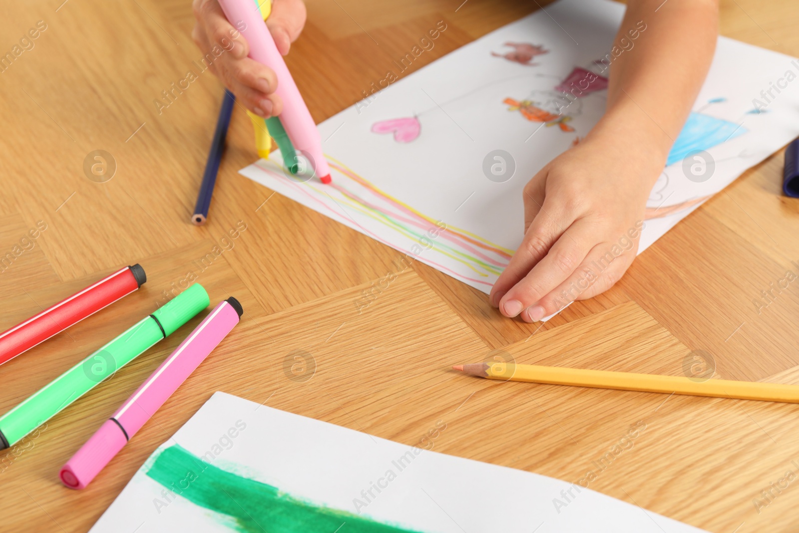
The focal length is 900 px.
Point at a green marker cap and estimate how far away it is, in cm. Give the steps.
Pixel: (182, 308)
Endpoints: (161, 325), (204, 290)
Span in pixels = sqrt((204 - 161)^2 + (325 - 290)^2) = 55 px
Physical span: about 2.6 cm
Depth = focal length * physical span / span in pixels = 900 * 2.6 / 55 = 42.5 cm
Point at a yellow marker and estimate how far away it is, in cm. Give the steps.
Pixel: (260, 135)
Endpoints: (253, 113), (267, 158)
Span in pixels = sqrt((267 - 253)^2 + (158 - 113)^2) = 47 px
Physical span: about 2.7 cm
Depth = focal length * physical span / span in pixels = 900 * 2.7 / 47 = 51.7 cm
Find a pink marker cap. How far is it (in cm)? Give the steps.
Pixel: (94, 455)
Endpoints: (66, 484), (120, 427)
Span in pixels = sqrt((120 - 66)^2 + (484 - 427)^2) = 79 px
Physical span: about 3.2 cm
Depth = focal length * physical span / span in pixels = 900 * 3.2 / 79 = 36.5 cm
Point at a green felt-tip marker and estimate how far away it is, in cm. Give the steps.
Pixel: (283, 144)
Endpoints: (270, 117), (296, 173)
Span in pixels = sqrt((296 - 270)^2 + (173 - 117)^2) = 62 px
Physical span: about 3.4 cm
Depth = focal length * physical span / span in pixels = 900 * 3.4 / 62 = 49.4 cm
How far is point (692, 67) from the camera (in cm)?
52.4
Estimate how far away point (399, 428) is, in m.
0.387
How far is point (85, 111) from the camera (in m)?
0.542
